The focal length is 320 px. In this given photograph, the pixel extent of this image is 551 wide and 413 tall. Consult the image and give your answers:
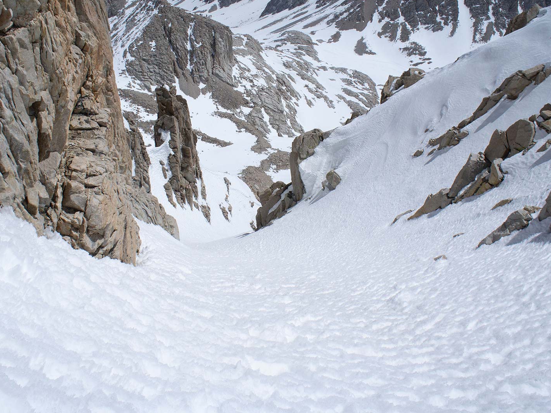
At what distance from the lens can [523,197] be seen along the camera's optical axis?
10.2 metres

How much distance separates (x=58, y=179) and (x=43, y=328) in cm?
412

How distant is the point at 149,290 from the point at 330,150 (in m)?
22.0

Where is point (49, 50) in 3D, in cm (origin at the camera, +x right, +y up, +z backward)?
(-454, 312, -599)

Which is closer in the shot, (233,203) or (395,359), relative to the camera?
(395,359)

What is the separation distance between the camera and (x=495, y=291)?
6.49 meters

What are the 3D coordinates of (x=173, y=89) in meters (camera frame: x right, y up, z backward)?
(-9.65, 10.94, -29.03)

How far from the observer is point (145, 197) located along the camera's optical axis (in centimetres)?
1700

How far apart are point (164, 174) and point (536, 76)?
2423cm

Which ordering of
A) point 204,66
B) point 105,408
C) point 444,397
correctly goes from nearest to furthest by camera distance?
1. point 105,408
2. point 444,397
3. point 204,66

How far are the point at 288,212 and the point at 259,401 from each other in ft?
68.2

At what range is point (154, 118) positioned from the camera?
162ft

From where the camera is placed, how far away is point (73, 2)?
26.5 feet

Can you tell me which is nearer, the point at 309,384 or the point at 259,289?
the point at 309,384

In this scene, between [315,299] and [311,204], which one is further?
[311,204]

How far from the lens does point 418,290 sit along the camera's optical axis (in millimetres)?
7719

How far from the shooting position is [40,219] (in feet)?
17.8

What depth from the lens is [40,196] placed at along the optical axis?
5520 mm

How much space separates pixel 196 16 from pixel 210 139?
40390mm

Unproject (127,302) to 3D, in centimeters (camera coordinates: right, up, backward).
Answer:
(-241, -156, -498)

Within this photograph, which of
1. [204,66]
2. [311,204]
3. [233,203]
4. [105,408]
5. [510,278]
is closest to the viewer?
[105,408]

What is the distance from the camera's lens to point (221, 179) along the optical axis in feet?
113

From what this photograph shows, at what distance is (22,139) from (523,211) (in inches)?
443
